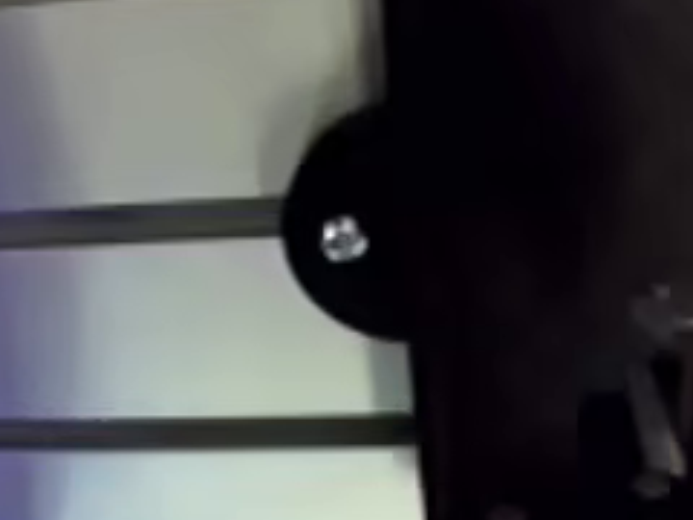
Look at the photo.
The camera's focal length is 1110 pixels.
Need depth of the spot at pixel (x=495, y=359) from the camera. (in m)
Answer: Measured from the camera, the spot at pixel (x=495, y=359) is 0.214 m away.
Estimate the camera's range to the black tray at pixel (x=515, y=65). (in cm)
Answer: In this image, the depth of the black tray at pixel (x=515, y=65) is roughly 18.9 cm.
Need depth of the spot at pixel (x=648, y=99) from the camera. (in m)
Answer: The spot at pixel (x=648, y=99) is at a depth of 0.189 m.
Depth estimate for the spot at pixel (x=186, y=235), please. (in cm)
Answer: The distance from the camera to the spot at pixel (x=186, y=235) is 21.9 cm.
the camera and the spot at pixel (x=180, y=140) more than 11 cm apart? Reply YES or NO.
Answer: YES
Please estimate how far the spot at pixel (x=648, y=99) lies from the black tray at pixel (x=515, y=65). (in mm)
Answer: In the real scene, the spot at pixel (x=648, y=99) and the black tray at pixel (x=515, y=65) are separated by 24 mm, point to point.
